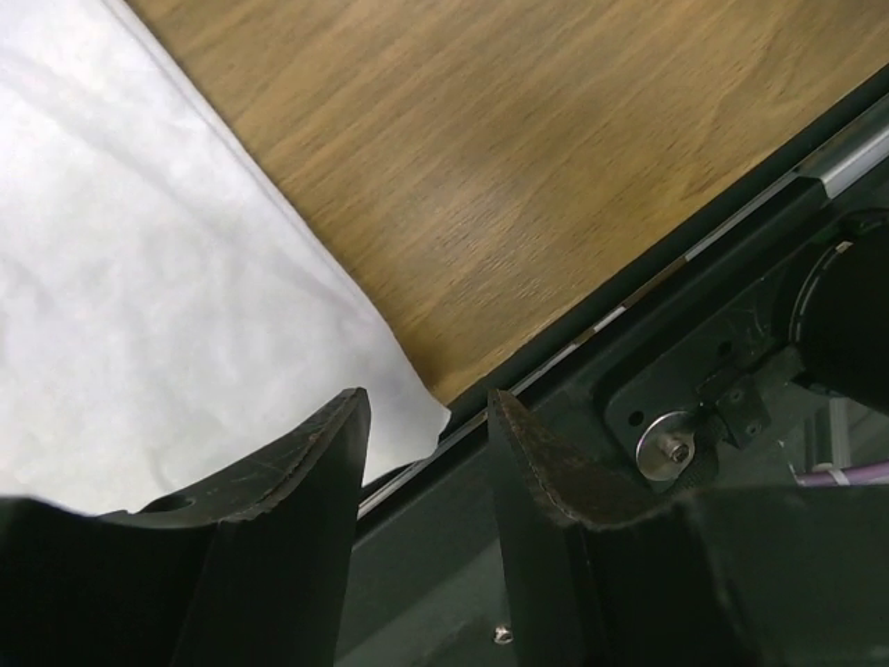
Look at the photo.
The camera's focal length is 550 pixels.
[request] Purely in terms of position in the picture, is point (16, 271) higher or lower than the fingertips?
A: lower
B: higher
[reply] B: higher
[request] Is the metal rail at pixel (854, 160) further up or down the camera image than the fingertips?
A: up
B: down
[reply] A: up
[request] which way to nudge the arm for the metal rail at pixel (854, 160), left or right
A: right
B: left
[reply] A: right
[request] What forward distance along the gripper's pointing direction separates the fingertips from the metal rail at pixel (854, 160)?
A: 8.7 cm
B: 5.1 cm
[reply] A: 8.7 cm
